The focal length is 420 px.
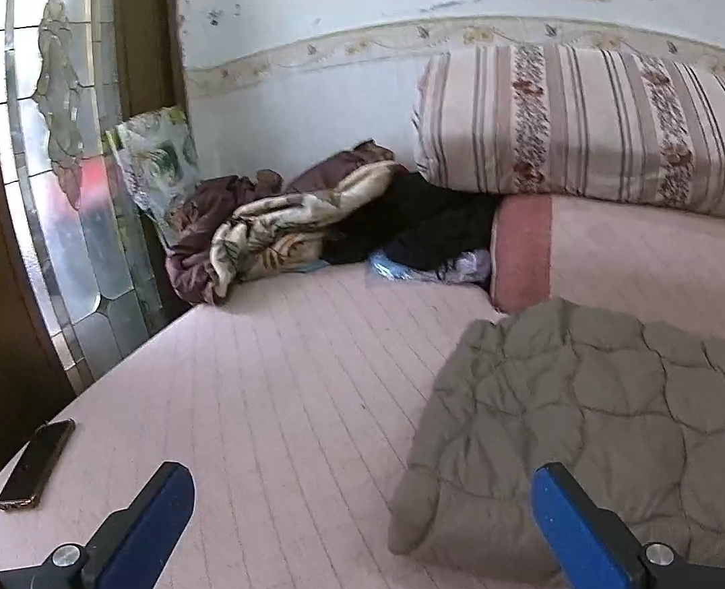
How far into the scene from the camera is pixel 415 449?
29.3 centimetres

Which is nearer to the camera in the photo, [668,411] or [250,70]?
[668,411]

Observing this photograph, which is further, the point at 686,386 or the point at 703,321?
the point at 703,321

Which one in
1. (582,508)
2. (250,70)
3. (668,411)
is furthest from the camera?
(250,70)

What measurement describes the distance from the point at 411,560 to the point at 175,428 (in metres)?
0.322

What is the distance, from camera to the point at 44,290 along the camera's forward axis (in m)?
0.745

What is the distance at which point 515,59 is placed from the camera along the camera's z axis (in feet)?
2.343

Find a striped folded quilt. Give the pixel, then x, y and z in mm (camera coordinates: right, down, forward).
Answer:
(595, 125), at (408, -315, 609)

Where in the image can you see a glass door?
(50, 132)

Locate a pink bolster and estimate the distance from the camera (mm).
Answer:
[668, 267], 566 mm

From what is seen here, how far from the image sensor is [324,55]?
3.128 ft

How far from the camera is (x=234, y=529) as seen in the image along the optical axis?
31.0 cm

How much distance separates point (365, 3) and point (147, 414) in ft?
3.328

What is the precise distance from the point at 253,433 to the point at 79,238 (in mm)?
749

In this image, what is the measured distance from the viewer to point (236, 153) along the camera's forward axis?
1160 mm

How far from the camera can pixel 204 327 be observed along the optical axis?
2.313 ft

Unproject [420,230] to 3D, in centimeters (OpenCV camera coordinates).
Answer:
(11.5, -12.8, 81.6)

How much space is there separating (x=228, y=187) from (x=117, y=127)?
346 millimetres

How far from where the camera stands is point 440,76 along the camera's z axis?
30.13 inches

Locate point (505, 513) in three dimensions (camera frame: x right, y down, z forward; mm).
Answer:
(93, 138, 228)

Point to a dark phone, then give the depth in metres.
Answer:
(35,466), 0.361 metres
